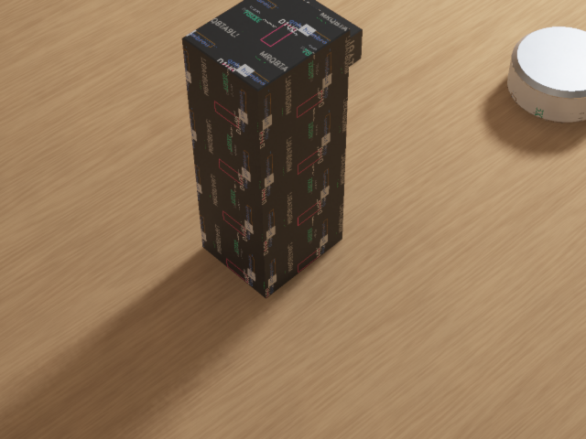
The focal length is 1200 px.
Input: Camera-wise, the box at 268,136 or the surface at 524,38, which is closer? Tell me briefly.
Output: The box at 268,136 is closer.
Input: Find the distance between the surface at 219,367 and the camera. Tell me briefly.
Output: It's 81.2 centimeters away.
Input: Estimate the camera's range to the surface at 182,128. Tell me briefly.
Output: 96.3 centimeters, roughly.
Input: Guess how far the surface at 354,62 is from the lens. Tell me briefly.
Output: Approximately 101.1 centimeters.
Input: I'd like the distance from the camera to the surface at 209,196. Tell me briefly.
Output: I'd say 82.5 centimeters.
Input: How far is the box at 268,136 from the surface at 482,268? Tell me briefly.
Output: About 21.9 centimeters.
